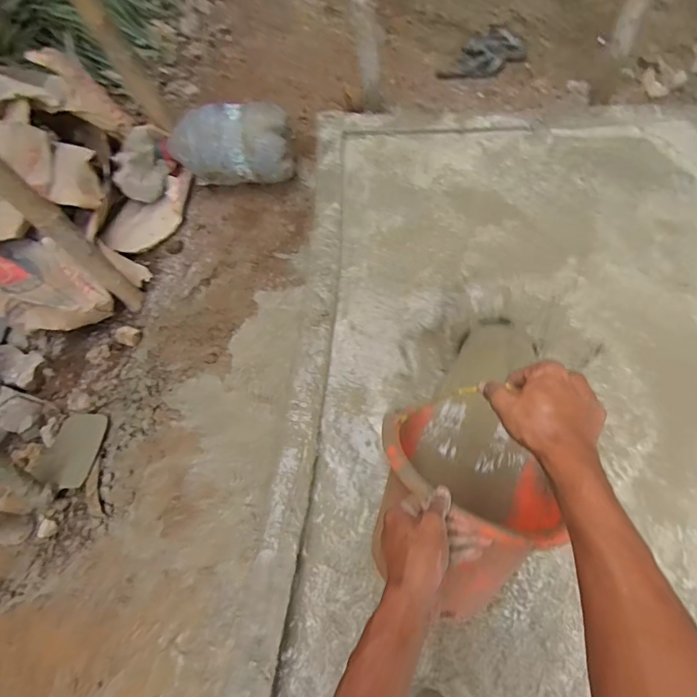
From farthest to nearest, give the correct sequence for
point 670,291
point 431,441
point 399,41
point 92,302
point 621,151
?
point 399,41 → point 92,302 → point 621,151 → point 670,291 → point 431,441

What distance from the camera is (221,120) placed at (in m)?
1.61

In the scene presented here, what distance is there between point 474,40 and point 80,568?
2454 mm

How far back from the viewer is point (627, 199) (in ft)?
3.96

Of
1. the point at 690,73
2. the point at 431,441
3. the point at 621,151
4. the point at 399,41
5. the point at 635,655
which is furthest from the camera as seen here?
the point at 399,41

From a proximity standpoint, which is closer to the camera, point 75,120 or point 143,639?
point 143,639

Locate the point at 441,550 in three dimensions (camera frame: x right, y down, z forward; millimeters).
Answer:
(83, 179, 374)

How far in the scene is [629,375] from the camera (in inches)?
38.06

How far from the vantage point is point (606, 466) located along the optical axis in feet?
2.91

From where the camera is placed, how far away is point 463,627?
83.4cm

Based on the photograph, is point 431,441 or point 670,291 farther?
point 670,291

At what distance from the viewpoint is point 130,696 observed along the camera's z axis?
1015mm

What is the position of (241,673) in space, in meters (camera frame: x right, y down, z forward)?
(-0.196, 0.610, 0.815)

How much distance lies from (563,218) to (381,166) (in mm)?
586

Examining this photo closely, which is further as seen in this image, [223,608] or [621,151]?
[621,151]

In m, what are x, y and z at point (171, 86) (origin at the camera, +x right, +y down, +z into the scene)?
(-0.801, -1.203, 2.230)

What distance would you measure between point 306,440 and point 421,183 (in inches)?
34.22

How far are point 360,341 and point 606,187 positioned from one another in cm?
85.2

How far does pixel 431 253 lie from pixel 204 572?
3.377 feet

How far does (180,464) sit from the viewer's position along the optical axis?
1.29 m

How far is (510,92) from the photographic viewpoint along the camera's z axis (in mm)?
1885

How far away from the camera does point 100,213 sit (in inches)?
63.35

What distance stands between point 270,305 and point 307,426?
58.5cm
